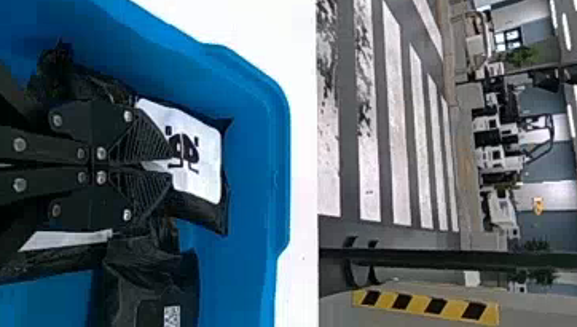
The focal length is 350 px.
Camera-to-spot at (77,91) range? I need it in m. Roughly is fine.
0.2
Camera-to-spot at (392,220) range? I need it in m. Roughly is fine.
2.9
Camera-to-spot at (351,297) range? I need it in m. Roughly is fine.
2.2
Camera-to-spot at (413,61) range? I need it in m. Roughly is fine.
3.9
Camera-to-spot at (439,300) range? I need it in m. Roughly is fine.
2.0
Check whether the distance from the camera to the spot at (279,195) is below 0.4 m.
Yes
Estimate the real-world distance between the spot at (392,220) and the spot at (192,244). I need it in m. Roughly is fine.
2.8
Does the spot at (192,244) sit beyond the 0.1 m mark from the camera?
Yes
